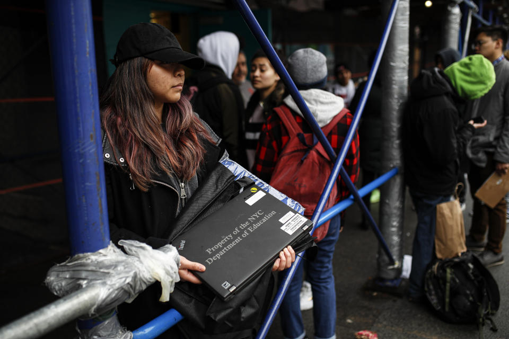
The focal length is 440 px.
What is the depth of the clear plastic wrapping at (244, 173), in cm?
167.9
